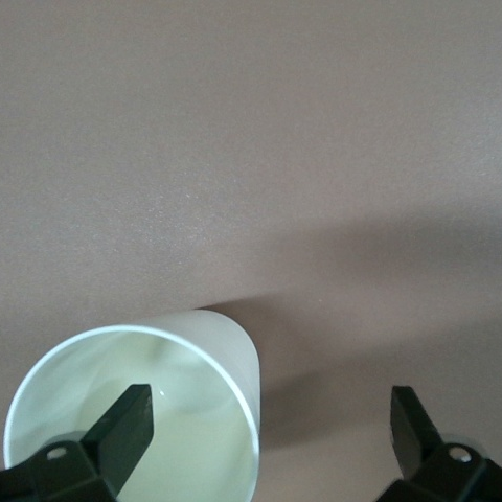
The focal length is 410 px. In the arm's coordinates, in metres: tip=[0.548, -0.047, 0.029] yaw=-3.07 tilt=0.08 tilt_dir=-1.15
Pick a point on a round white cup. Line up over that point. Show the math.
Round white cup: pixel (204, 410)
Going straight down, the gripper lands at: (271, 408)
Offset right in the image ≈ -0.037 m
Offset up in the image ≈ -0.013 m
Image right, in the arm's axes = (cos(yaw), sin(yaw)) = (cos(-3.07), sin(-3.07)) = (-0.997, -0.072)
Image up, in the arm's axes = (-sin(yaw), cos(yaw)) = (0.072, -0.997)
Move = offset right * image right + offset up * image up = -0.037 * (-0.997, -0.072) + (-0.013) * (0.072, -0.997) = (0.036, 0.016) m
New position = tip + move = (0.548, -0.047) + (0.036, 0.016) = (0.584, -0.031) m
Distance to move = sqrt(0.036^2 + 0.016^2) = 0.039 m
Already lined up (within 0.02 m)? 0.039 >= 0.02, so no
